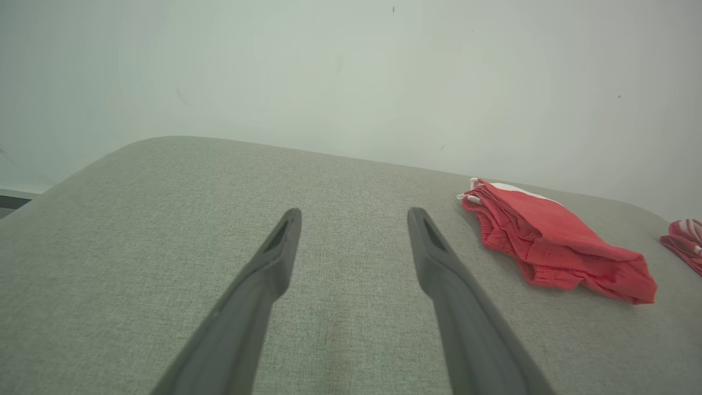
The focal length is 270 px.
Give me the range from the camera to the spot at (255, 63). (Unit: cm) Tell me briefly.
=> It's about 52.7 cm away.
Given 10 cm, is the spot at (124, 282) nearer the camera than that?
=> no
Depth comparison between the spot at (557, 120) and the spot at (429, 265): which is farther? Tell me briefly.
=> Probably the spot at (557, 120).
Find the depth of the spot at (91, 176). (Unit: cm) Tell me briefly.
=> 31.7 cm.
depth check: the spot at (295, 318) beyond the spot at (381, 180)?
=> no
